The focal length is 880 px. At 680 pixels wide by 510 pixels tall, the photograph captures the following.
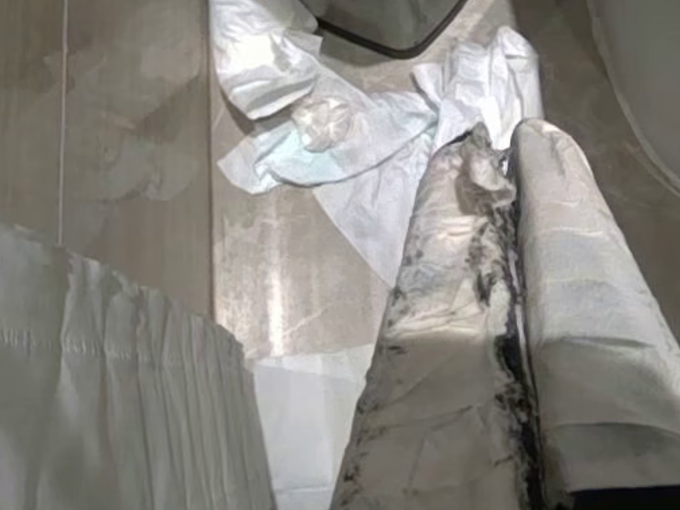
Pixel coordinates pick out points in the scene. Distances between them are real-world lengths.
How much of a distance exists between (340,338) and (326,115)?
179 millimetres

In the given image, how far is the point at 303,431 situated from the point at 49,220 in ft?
1.007

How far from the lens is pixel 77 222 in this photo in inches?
18.05

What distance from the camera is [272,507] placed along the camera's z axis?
666 mm

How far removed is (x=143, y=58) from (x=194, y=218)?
14.2 cm

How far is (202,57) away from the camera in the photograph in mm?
727

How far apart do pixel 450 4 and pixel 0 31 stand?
1.363 ft

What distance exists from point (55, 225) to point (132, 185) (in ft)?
0.374

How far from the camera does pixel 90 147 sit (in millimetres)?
478

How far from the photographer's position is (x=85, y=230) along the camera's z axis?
1.541ft

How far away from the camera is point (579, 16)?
0.719 metres

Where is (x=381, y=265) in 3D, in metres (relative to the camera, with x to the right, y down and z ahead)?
(0.035, 0.008, 0.697)

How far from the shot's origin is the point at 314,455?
67.1 cm

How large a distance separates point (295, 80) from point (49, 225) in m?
0.315

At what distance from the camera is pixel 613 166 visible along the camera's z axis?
0.688m

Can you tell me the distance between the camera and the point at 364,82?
72.6 centimetres

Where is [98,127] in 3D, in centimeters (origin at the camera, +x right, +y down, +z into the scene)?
(-13.2, -7.1, 49.3)

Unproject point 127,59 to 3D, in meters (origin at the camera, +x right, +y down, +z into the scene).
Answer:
(-0.129, -0.120, 0.543)
